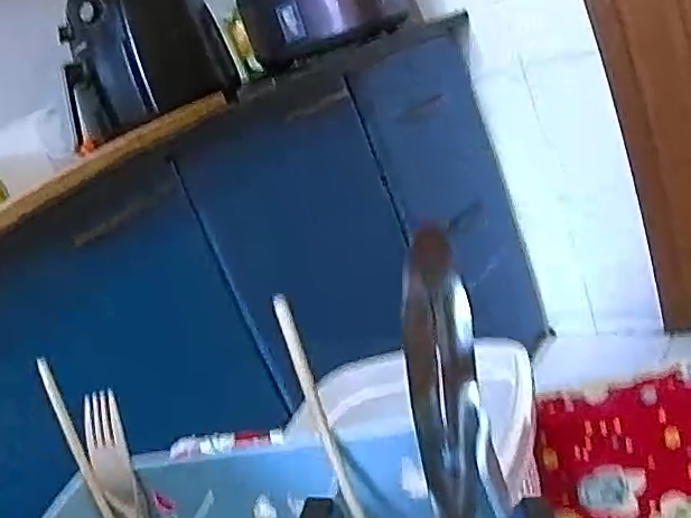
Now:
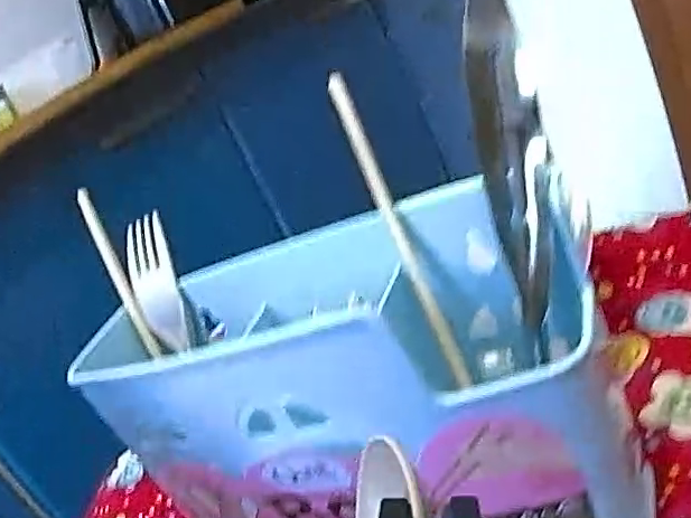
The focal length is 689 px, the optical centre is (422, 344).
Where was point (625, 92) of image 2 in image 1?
[603, 194]
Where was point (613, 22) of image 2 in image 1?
[594, 124]
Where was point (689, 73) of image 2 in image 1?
[667, 179]
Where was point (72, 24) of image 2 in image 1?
[58, 95]
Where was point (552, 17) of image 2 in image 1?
[535, 116]
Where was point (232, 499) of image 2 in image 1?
out of view
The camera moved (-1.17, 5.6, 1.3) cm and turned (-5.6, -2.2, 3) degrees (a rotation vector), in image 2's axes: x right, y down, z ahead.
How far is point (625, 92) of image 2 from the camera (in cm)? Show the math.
Same point in image 1: (603, 194)
Lens distortion: too large to triangulate
Depth ≈ 132.2 cm
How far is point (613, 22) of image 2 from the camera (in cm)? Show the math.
Same point in image 1: (594, 124)
Lens distortion: too large to triangulate
Depth ≈ 123.3 cm
